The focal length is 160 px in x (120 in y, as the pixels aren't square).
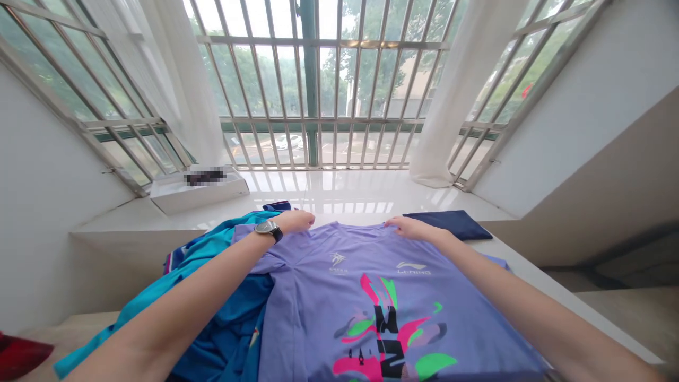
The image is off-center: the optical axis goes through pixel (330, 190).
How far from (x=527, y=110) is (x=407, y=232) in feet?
2.701

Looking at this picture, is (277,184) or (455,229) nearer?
(455,229)

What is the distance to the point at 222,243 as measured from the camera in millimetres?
372

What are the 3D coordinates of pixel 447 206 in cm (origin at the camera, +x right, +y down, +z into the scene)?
(76.5, 13.9, 107.7)

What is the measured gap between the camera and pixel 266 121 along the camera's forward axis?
0.969 m

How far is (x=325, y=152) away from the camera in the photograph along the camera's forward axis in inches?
44.53

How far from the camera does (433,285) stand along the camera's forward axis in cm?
36.3

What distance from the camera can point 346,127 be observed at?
1.007m

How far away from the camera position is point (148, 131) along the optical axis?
842 mm

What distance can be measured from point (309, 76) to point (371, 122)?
0.460 m

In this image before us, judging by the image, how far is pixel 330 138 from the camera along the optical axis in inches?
41.65

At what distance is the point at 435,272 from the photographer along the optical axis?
399mm

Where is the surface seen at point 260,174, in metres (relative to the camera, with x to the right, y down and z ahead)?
(-0.536, -0.157, 1.248)

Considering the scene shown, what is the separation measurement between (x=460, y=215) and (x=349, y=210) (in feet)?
3.385

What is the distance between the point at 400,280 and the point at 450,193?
0.951 m

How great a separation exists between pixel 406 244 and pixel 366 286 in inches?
7.74

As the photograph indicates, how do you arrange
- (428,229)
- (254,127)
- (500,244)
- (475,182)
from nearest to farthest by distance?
(428,229), (500,244), (475,182), (254,127)

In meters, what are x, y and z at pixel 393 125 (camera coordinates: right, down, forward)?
(0.394, -0.532, 1.024)

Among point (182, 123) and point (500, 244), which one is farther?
point (182, 123)

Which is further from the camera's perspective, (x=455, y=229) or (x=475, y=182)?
(x=475, y=182)

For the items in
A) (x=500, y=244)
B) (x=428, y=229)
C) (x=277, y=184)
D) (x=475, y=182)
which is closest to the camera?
(x=428, y=229)

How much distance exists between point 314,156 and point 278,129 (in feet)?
1.030

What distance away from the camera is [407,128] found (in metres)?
1.038
